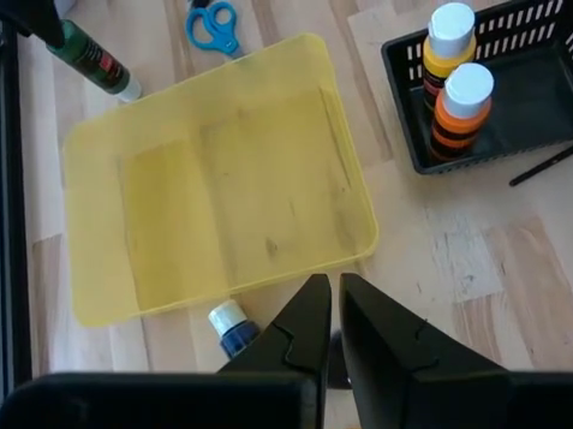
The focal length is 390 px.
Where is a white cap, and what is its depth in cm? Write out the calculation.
Location: (452, 24)
Endpoints: (429, 30), (472, 30)
Size in pixels = 472 - 429 = 43 px
True size: about 2.5 cm
Distance from the camera = focal length * true size / size in pixels = 390 * 2.5 / 43 = 22.7 cm
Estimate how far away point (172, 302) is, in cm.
36.6
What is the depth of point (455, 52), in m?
0.251
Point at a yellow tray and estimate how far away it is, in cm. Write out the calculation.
Location: (219, 208)
Endpoints: (67, 221), (350, 141)
Size in pixels = sqrt((350 - 67)^2 + (221 - 141)^2) = 294 px
True size: about 26.2 cm
Distance from the camera = focal length * true size / size in pixels = 390 * 26.2 / 294 = 34.8 cm
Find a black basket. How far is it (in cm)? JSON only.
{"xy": [557, 53], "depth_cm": 31.4}
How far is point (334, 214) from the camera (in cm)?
34.0
